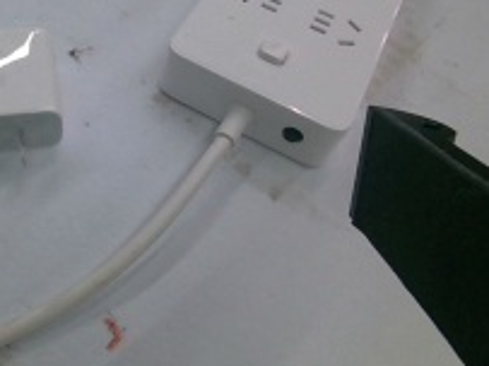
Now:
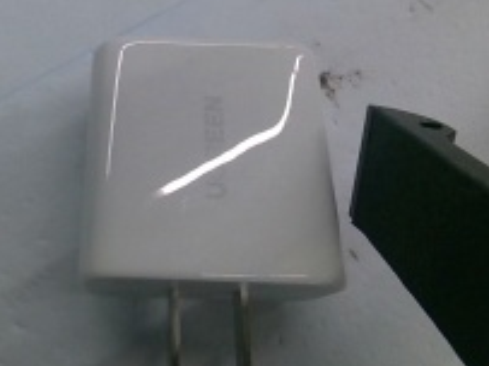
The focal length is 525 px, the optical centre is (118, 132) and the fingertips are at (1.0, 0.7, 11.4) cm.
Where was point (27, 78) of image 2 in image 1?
out of view
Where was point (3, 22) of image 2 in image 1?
out of view
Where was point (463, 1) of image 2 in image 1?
[146, 10]
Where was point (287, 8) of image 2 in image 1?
[55, 23]
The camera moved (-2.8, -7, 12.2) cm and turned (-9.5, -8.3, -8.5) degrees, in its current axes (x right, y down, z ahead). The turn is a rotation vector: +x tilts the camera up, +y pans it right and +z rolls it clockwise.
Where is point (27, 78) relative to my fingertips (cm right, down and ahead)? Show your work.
In image 1: out of view, so can't triangulate
Depth by eye ≈ 13.3 cm
Right of the camera = (x - centre x) · depth / focal length = (27 - 118) · 13.3 / 525 = -2.3 cm
Down from the camera = (y - centre y) · depth / focal length = (78 - 132) · 13.3 / 525 = -1.4 cm
Offset = (right, down, depth) - fingertips = (-2.3, -1.4, 13.3) - (1.0, 0.7, 11.4) = (-3.3, -2.1, 1.9) cm
Would the fingertips close on that exact spot? no
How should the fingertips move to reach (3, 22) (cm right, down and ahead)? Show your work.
In image 1: out of view, so can't triangulate
Depth by eye ≈ 14.0 cm
Right of the camera = (x - centre x) · depth / focal length = (3 - 118) · 14.0 / 525 = -3.1 cm
Down from the camera = (y - centre y) · depth / focal length = (22 - 132) · 14.0 / 525 = -2.9 cm
Offset = (right, down, depth) - fingertips = (-3.1, -2.9, 14.0) - (1.0, 0.7, 11.4) = (-4.1, -3.6, 2.6) cm
Would the fingertips close on that exact spot? no
